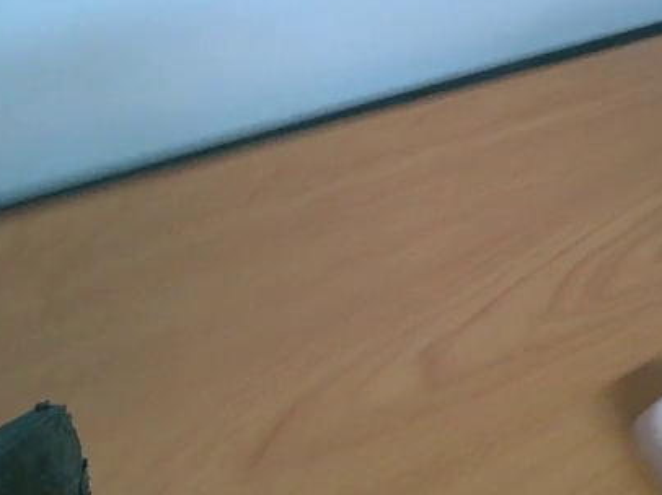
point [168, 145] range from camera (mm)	465
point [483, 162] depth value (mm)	459
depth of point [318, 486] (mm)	326
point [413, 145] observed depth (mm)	464
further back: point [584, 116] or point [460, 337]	point [584, 116]
